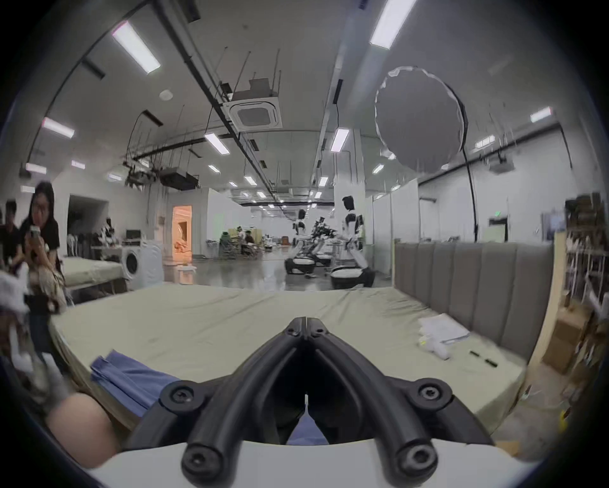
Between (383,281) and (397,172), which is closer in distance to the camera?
(383,281)

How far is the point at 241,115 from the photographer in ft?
9.417

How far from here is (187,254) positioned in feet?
23.963

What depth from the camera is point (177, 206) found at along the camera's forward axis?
6.962 meters

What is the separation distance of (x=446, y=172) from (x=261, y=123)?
871.3cm

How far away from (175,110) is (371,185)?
10140 mm

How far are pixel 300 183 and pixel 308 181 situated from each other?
1.498ft

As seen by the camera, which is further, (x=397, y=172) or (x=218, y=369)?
(x=397, y=172)

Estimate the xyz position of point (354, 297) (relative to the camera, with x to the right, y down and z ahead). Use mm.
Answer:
(315, 339, 1081)

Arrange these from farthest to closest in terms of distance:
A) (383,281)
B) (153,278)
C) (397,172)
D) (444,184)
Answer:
(397,172) → (444,184) → (383,281) → (153,278)

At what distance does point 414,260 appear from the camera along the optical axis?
94.4 cm

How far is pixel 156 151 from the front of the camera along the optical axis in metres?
4.020

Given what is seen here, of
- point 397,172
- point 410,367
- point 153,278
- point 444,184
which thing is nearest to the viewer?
point 410,367

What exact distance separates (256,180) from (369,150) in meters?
5.815

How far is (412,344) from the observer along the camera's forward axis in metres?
0.484

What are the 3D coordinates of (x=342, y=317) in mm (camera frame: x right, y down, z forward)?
(181, 342, 790)

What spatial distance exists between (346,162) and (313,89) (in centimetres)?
308.8

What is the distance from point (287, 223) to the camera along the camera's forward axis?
8.967m

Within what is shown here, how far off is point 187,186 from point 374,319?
28.297 ft

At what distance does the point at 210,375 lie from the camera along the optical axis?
0.354 meters

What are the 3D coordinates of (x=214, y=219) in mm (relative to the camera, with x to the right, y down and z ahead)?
(-4130, -1146, 7592)

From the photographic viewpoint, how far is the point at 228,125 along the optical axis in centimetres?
364.9
